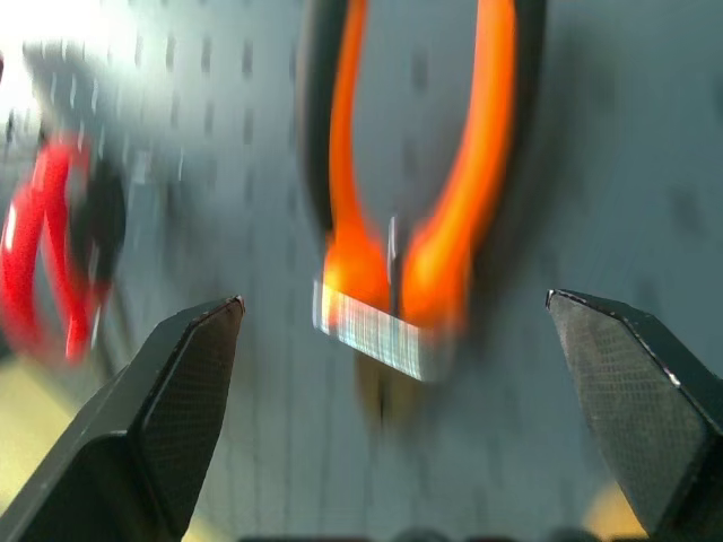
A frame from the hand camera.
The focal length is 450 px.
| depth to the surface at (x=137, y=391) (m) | 0.07 |
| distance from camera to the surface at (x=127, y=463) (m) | 0.06 |
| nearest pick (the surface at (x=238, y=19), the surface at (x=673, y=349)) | surface at (x=673, y=349) |
